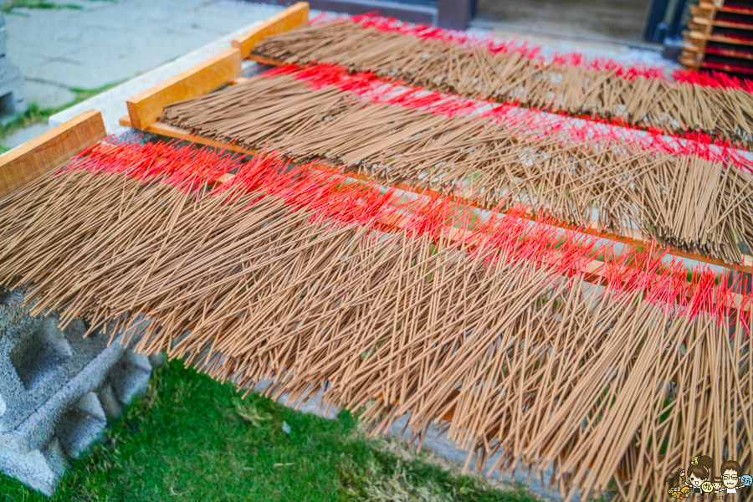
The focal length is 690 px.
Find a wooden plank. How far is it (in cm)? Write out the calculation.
Position in the image: (184, 87)
Edge pixels: (130, 115), (240, 57)
Span in the image = √((240 − 130)² + (115 − 57)²) = 124 px
Real span ≈ 23.0 cm
Depth = focal length × real span / span in the image = 690 × 23.0 / 124 = 128.0 cm
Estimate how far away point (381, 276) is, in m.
0.914
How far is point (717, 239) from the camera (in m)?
0.984
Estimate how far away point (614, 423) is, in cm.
76.2
